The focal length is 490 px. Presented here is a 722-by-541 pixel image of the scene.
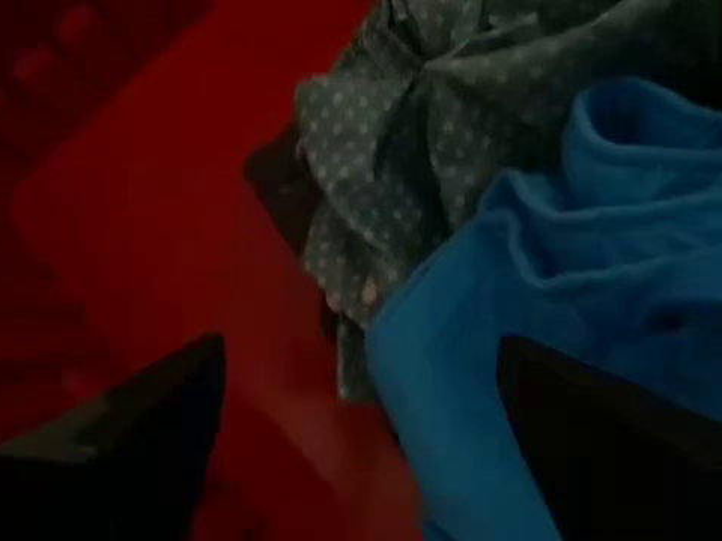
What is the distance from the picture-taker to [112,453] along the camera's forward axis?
5.7cm

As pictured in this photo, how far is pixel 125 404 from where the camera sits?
0.225 ft

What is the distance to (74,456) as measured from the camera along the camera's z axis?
54 mm

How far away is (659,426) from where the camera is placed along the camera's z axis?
68mm

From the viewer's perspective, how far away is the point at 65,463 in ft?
0.169

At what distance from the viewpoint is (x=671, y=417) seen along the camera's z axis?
0.071 metres

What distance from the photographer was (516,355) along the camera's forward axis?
10.1 centimetres

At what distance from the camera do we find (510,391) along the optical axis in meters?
0.104

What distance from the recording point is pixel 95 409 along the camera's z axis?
0.067m
